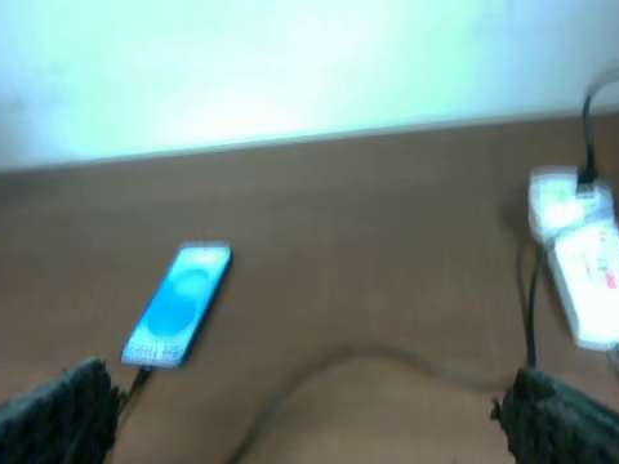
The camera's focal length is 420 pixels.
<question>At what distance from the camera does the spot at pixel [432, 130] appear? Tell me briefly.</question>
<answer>About 64.1 cm from the camera.</answer>
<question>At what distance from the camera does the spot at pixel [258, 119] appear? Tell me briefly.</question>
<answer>About 69.7 cm from the camera.</answer>
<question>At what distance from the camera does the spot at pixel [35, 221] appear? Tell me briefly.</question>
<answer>About 68.0 cm from the camera.</answer>
